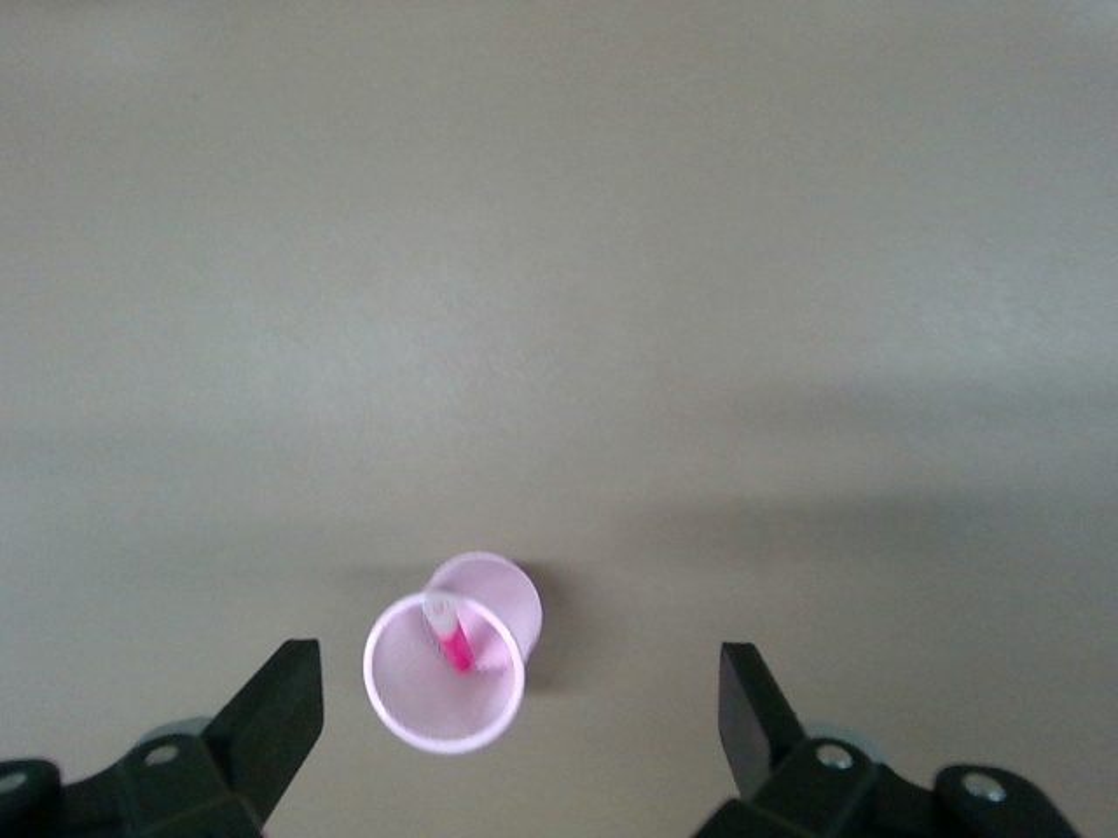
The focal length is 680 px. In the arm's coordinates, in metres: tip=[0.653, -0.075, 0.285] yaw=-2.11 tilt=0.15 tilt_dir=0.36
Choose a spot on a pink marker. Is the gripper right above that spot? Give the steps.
Pink marker: pixel (441, 611)
Going straight down, the gripper lands at: (602, 522)
Gap right in the picture: about -0.080 m
Gap up in the picture: about -0.035 m
Picture right, in the arm's axes = (cos(yaw), sin(yaw)) = (cos(-2.11), sin(-2.11)) = (-0.513, -0.858)
Picture up, in the arm's axes = (-sin(yaw), cos(yaw)) = (0.858, -0.513)
Move = gap right * picture right + gap up * picture up = -0.080 * (-0.513, -0.858) + (-0.035) * (0.858, -0.513) = (0.011, 0.087) m
Goal = tip + move = (0.653, -0.075) + (0.011, 0.087) = (0.664, 0.012) m
Distance to move = sqrt(0.011^2 + 0.087^2) = 0.088 m
Lined up (within 0.02 m)? 0.088 >= 0.02, so no
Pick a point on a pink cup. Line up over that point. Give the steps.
Pink cup: pixel (444, 711)
Going straight down, the gripper lands at: (602, 522)
Gap right in the picture: about -0.092 m
Gap up in the picture: about -0.107 m
Picture right, in the arm's axes = (cos(yaw), sin(yaw)) = (cos(-2.11), sin(-2.11)) = (-0.513, -0.858)
Picture up, in the arm's axes = (-sin(yaw), cos(yaw)) = (0.858, -0.513)
Move = gap right * picture right + gap up * picture up = -0.092 * (-0.513, -0.858) + (-0.107) * (0.858, -0.513) = (-0.045, 0.134) m
Goal = tip + move = (0.653, -0.075) + (-0.045, 0.134) = (0.608, 0.059) m
Distance to move = sqrt((-0.045)^2 + 0.134^2) = 0.141 m
Already lined up (within 0.02 m)? 0.141 >= 0.02, so no
